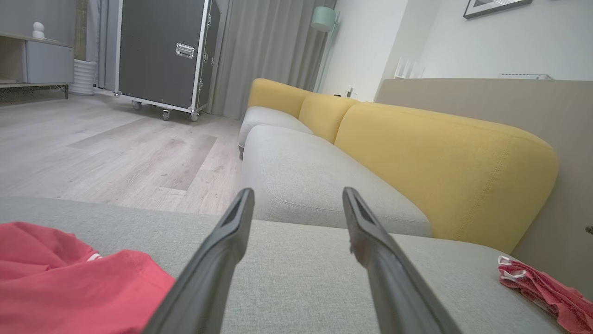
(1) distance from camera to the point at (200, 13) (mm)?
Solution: I'd say 1948 mm.
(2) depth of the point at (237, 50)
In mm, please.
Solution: Maybe 3047 mm.
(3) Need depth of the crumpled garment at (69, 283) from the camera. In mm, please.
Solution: Approximately 159 mm.
